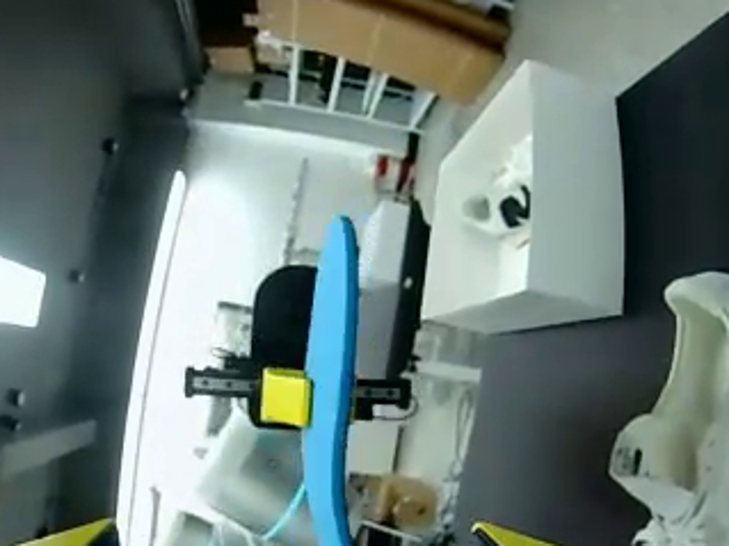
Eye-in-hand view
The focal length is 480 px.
Q: Where along the depth axis is pixel (350, 1), counting from the camera?
A: 3.03 m
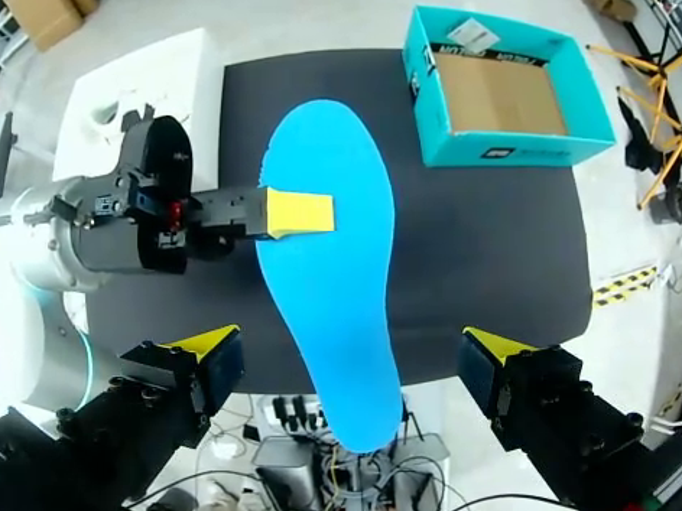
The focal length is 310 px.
Q: Where along the depth axis is the insole at (331, 274), counting from the camera?
A: 0.18 m
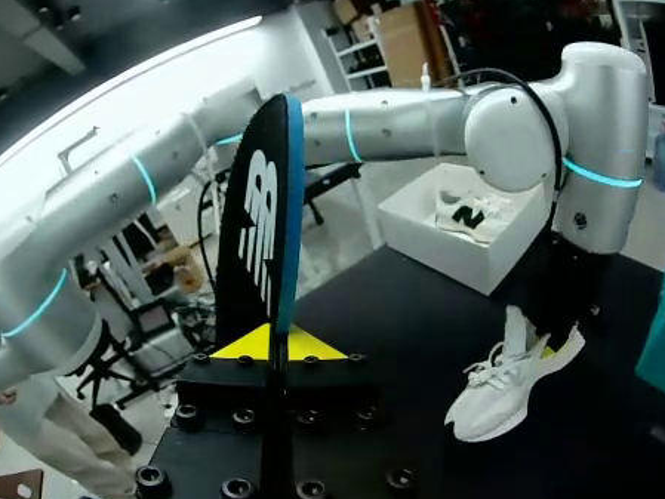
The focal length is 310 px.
Q: Where along the depth axis is the shoe at (514, 376), counting from the camera?
A: 0.35 m
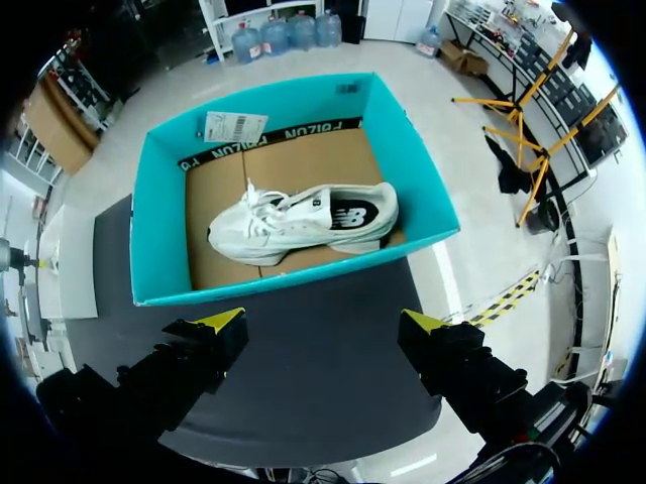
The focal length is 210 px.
Q: Where along the depth axis is the white shoe at (303, 224), counting from the camera?
A: 0.25 m
